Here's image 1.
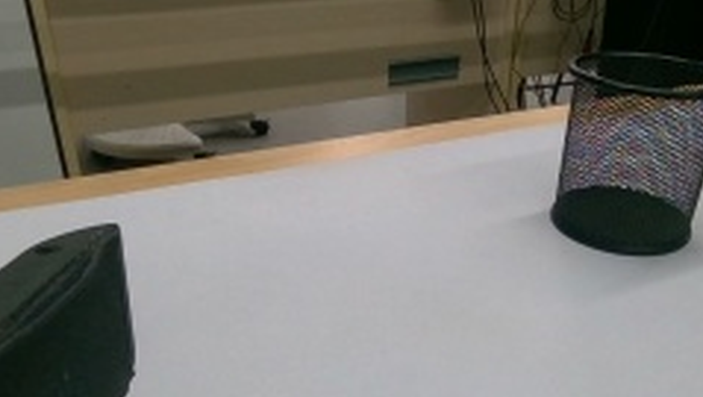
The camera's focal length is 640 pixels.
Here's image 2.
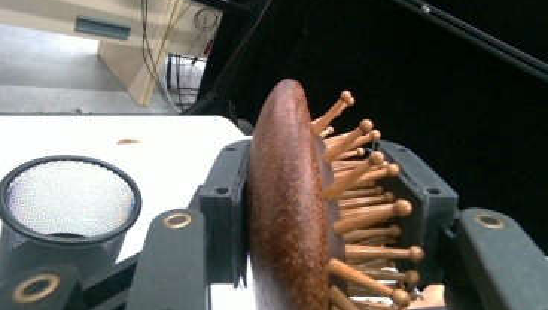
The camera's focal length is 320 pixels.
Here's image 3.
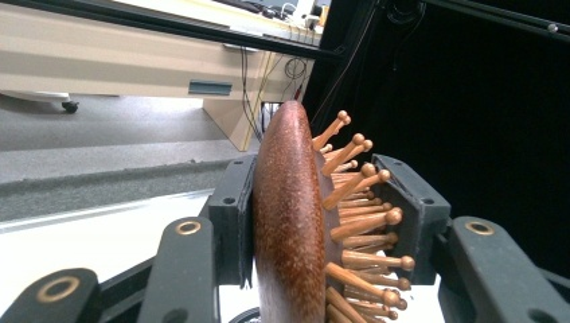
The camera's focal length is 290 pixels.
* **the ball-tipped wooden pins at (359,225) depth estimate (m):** 0.09
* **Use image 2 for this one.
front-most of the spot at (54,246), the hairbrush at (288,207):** hairbrush at (288,207)
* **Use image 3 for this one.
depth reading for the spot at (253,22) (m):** 1.28
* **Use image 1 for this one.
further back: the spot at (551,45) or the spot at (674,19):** spot at (551,45)
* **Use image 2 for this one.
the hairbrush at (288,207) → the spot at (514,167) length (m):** 1.19
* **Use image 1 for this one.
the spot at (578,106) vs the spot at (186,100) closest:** spot at (578,106)
